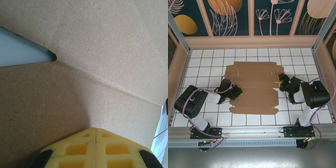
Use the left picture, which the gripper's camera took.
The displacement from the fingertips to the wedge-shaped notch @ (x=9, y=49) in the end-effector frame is 3.3 cm left, 6.1 cm up and 1.7 cm back.
